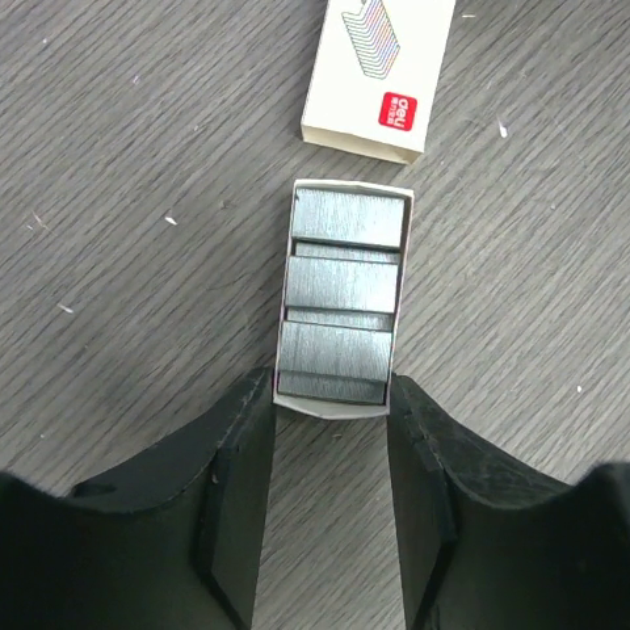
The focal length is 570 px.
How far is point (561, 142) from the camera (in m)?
0.16
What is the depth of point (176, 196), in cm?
14.8
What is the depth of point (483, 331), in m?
0.16
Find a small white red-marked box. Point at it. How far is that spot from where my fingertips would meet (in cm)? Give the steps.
Where the fingertips would meet: at (326, 386), depth: about 14.9 cm
Small white red-marked box: at (382, 40), depth: about 13.8 cm
Ahead = object depth - fingertip depth = 13.8 - 14.9 = -1.1 cm
Right of the fingertips: about 1.4 cm
Down from the fingertips: about -8.6 cm
Distance = sqrt(ahead^2 + right^2 + down^2) = sqrt((-1.1)^2 + 1.4^2 + (-8.6)^2) = 8.8 cm
